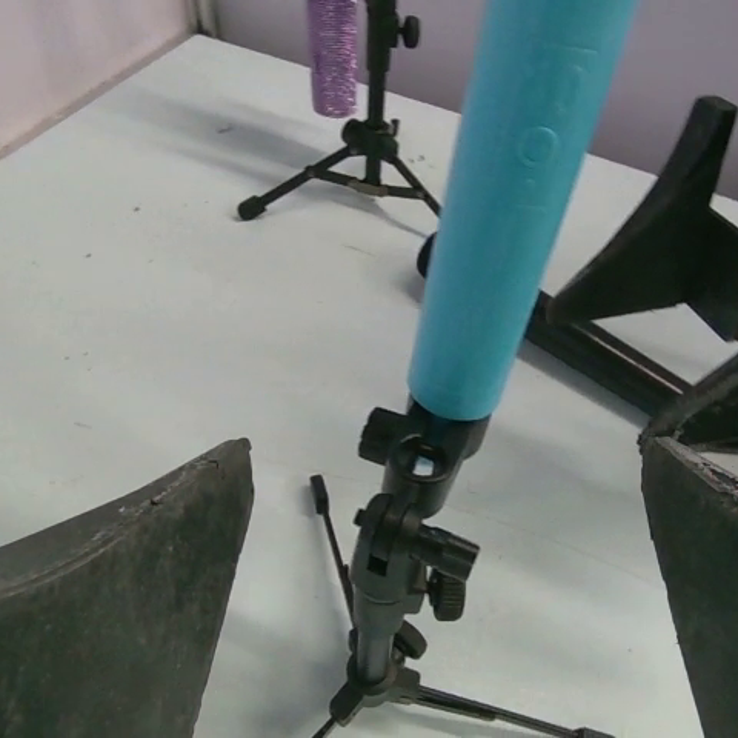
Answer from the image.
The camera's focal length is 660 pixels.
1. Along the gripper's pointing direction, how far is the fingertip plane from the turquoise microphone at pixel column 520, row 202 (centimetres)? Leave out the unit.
5.6
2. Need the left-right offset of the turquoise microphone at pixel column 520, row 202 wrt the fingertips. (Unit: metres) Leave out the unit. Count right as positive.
0.018
